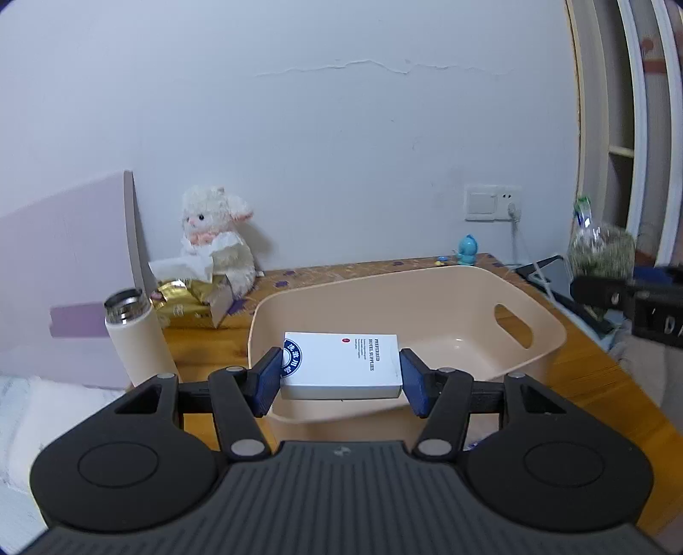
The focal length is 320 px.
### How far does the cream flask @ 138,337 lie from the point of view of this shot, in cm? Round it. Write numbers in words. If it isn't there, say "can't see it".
twenty-nine centimetres

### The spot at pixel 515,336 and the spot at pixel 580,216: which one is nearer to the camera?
the spot at pixel 580,216

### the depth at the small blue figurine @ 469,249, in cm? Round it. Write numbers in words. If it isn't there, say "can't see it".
sixty-eight centimetres

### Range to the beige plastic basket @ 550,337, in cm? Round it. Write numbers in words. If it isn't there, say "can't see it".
twenty-seven centimetres

